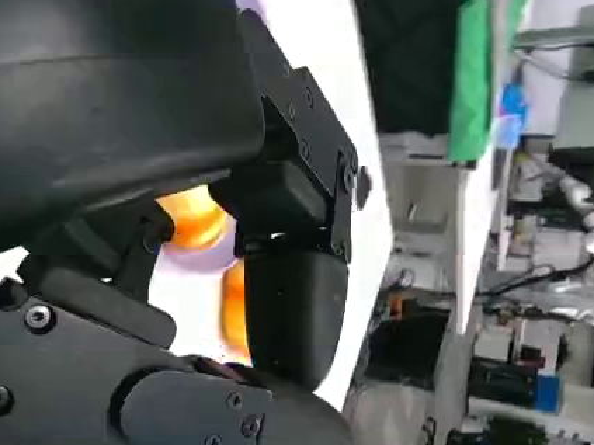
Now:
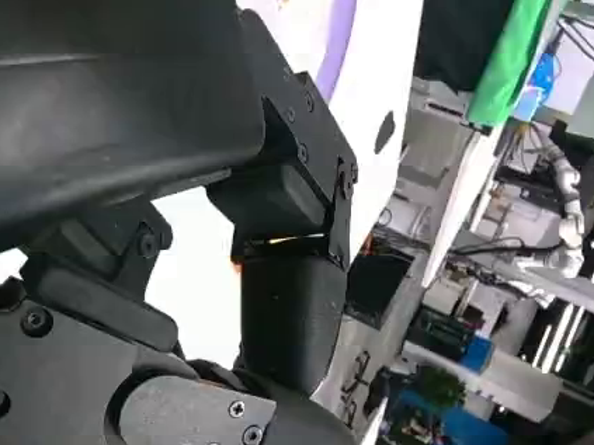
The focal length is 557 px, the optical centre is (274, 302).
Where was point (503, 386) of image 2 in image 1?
[586, 422]
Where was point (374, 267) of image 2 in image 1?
[412, 328]
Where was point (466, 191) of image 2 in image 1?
[473, 228]
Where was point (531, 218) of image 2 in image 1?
[560, 245]
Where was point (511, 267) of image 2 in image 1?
[550, 295]
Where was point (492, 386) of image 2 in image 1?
[574, 424]
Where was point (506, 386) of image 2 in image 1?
[589, 421]
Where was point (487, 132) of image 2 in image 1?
[474, 166]
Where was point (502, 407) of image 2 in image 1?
[592, 444]
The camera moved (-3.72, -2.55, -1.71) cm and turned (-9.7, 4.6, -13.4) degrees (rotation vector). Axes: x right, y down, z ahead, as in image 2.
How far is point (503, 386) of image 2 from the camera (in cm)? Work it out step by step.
Match in image 1: (586, 422)
Lens distortion: small
Corrected for the turn = (586, 422) rotated by (9.7, -4.6, 13.4) degrees = (499, 383)
Parallax in x = 499 - 503 = -4 px, too small to triangulate
Depth: about 496.7 cm
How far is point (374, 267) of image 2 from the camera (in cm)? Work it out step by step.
Match in image 1: (412, 328)
Lens distortion: small
Corrected for the turn = (412, 328) rotated by (9.7, -4.6, 13.4) degrees = (367, 260)
Parallax in x = 367 - 374 = -7 px, too small to triangulate
Depth: about 267.3 cm
